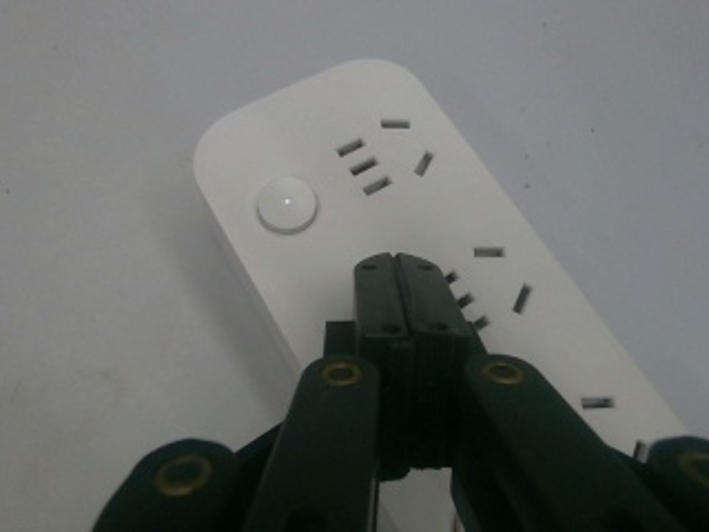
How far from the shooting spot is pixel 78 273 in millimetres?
138

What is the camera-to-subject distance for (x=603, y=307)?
0.502 feet

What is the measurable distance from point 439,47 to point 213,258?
115 mm

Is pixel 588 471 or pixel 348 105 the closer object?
pixel 588 471

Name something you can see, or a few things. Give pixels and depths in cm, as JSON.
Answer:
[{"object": "round white button", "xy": [284, 207], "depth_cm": 11.6}]

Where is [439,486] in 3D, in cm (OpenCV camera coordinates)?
(1.5, 3.8, 8.4)

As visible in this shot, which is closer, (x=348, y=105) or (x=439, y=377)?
(x=439, y=377)

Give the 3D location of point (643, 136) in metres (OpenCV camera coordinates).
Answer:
(0.105, -0.047, 0.178)

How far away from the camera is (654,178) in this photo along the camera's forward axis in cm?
17.2

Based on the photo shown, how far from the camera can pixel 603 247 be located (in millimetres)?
160

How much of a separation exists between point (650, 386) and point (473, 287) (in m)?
0.046

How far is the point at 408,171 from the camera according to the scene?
0.408 feet

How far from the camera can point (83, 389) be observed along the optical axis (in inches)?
5.02

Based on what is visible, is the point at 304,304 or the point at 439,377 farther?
the point at 304,304

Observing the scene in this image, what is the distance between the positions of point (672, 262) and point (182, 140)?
16.6 cm

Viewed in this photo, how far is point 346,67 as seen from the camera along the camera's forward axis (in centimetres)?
13.4

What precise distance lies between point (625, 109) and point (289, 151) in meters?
0.134

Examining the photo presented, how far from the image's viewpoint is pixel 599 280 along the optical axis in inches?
6.14
